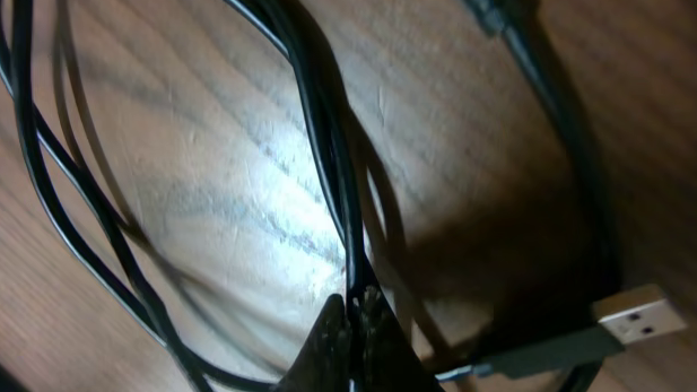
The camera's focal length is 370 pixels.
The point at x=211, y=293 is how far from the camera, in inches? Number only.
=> 5.0
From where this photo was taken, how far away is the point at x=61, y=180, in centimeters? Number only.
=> 13.4
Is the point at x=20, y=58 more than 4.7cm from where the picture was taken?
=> yes
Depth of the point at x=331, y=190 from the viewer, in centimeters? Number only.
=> 9.6
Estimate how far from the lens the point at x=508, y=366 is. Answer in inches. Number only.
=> 3.6
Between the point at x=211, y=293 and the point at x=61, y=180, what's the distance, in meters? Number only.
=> 0.071
